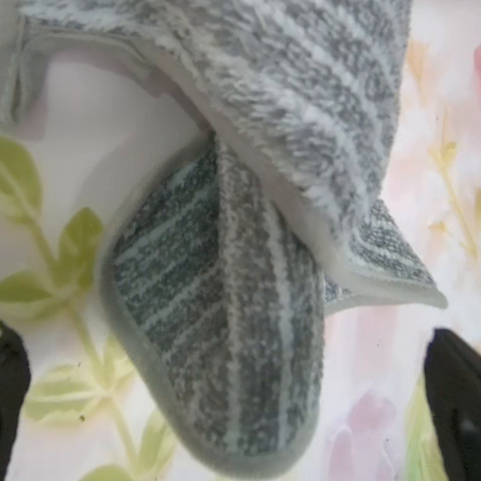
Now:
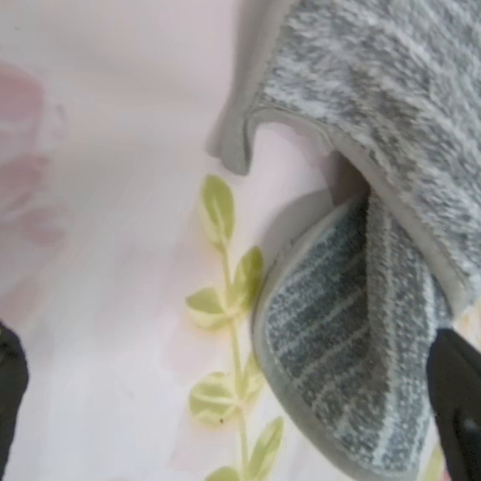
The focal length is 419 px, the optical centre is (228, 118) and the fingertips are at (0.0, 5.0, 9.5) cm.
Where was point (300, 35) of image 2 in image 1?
out of view
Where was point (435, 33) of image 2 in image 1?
out of view
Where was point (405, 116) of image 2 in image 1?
out of view
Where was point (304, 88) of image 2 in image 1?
out of view
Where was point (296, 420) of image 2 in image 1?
[161, 405]
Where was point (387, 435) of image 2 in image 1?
[235, 415]
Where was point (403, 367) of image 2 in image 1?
[245, 326]
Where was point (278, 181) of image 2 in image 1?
[100, 122]
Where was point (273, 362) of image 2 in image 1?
[138, 339]
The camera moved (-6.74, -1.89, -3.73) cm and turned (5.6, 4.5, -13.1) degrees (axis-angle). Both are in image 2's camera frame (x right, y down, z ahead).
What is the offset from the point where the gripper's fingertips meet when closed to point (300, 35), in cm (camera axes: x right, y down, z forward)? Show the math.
In image 1: out of view, so can't triangulate
Estimated depth ≈ 14.4 cm
Right of the camera ≈ 2.5 cm
Down from the camera ≈ -2.6 cm
From the fingertips = (right, down, depth) − fingertips = (2.5, -2.6, 14.4) − (0.0, 5.0, 9.5) = (2.5, -7.6, 4.9) cm
Between the fingers? no
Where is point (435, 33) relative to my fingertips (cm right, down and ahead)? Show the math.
In image 1: out of view, so can't triangulate
Estimated depth ≈ 15.2 cm
Right of the camera ≈ 7.5 cm
Down from the camera ≈ -2.9 cm
From the fingertips = (right, down, depth) − fingertips = (7.5, -2.9, 15.2) − (0.0, 5.0, 9.5) = (7.5, -7.9, 5.7) cm
Between the fingers? no
